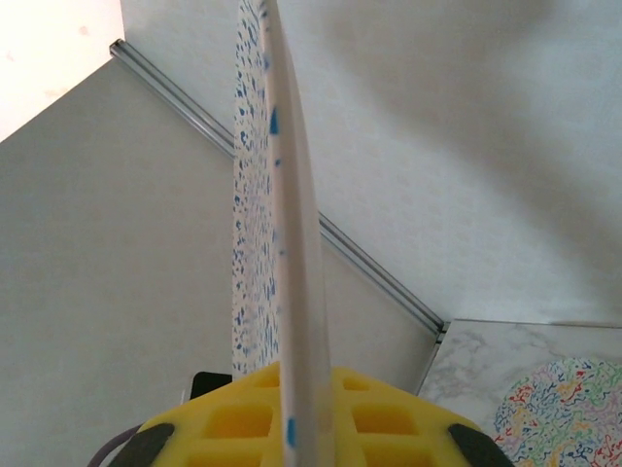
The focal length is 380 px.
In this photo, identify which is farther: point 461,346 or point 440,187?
point 461,346

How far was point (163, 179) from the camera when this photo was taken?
0.749 m

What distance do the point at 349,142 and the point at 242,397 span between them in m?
0.553

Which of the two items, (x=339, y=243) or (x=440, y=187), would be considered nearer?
(x=440, y=187)

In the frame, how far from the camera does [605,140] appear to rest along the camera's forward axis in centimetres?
37.3

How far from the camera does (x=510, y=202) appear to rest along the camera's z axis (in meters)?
0.510

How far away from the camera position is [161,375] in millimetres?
689

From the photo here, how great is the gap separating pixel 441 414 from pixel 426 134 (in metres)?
0.471

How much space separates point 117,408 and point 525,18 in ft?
2.535

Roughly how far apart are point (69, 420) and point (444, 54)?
750 mm

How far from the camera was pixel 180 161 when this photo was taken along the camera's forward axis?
2.527 ft

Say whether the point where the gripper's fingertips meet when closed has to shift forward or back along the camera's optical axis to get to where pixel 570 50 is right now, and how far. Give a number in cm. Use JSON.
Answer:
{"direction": "forward", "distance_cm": 23.3}

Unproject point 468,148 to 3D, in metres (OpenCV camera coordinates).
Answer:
(0.196, -0.109, 0.472)

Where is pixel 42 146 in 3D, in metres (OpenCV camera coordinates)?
(-0.466, -0.157, 0.658)

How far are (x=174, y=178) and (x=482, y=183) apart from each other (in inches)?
22.11

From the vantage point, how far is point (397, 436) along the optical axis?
0.060 metres

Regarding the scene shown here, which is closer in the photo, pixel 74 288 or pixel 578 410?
pixel 578 410

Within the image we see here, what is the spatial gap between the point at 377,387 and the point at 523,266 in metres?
0.625

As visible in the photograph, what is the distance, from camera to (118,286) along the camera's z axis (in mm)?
680

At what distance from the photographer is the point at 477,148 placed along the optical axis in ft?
1.524

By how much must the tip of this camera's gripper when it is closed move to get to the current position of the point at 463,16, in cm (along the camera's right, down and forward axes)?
(13.9, -23.8, 25.5)

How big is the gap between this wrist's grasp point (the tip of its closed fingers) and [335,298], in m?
0.801

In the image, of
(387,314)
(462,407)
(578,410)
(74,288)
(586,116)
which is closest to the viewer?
(586,116)

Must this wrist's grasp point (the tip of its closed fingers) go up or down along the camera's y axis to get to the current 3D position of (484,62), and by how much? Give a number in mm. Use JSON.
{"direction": "up", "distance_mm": 207}

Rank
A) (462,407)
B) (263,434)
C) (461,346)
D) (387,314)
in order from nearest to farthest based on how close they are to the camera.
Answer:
1. (263,434)
2. (462,407)
3. (461,346)
4. (387,314)

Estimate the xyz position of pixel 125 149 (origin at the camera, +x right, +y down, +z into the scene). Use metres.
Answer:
(-0.352, -0.166, 0.724)

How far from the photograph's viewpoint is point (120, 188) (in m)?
0.707
